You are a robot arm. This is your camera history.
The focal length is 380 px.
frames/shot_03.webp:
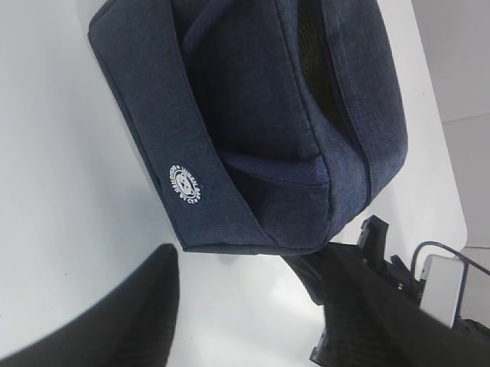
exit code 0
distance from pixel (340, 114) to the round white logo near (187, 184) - 4 inches
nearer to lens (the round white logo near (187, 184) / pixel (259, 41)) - pixel (259, 41)
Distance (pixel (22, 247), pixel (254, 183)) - 6 inches
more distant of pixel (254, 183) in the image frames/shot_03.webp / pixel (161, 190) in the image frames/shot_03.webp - pixel (161, 190) in the image frames/shot_03.webp
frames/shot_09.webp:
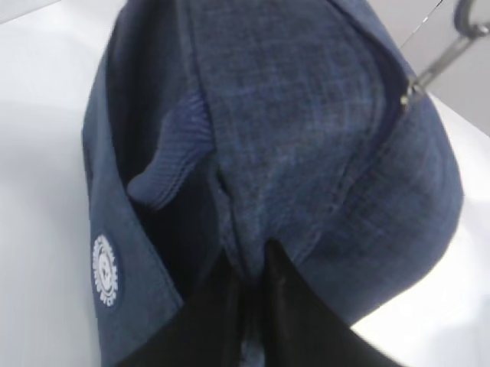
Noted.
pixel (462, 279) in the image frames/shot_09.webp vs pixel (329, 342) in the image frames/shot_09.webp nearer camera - pixel (329, 342) in the image frames/shot_09.webp
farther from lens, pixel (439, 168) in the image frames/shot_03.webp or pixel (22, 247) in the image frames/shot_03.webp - pixel (439, 168) in the image frames/shot_03.webp
